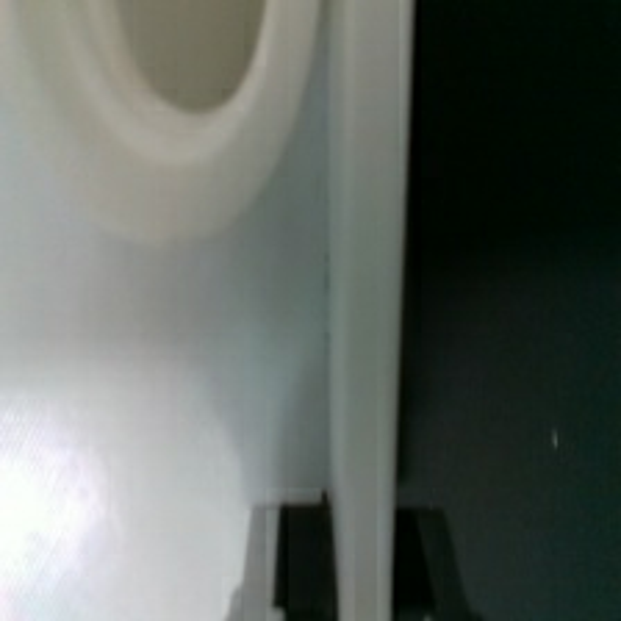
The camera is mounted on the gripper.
the depth at pixel (x=464, y=286)? Answer in a sentence. The camera is separated from pixel (x=464, y=286) by 9.8 centimetres.
Looking at this photo, what's the depth of pixel (x=500, y=228)? Answer in a sentence. As far as I can tell, pixel (x=500, y=228) is 9.6 centimetres from the camera.
